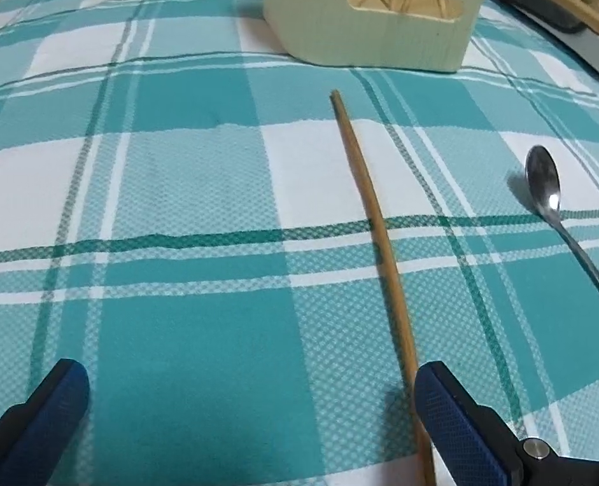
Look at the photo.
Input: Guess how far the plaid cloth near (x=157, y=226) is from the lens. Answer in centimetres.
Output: 15.6 cm
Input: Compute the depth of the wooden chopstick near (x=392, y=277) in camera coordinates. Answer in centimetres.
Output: 15.6 cm
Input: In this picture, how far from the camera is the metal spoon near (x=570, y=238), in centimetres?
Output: 18.9 cm
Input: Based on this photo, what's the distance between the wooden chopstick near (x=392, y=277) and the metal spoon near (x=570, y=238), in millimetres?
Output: 126 mm
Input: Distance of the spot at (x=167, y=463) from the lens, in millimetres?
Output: 101 mm
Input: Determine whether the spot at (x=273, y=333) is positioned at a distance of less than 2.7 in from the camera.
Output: no
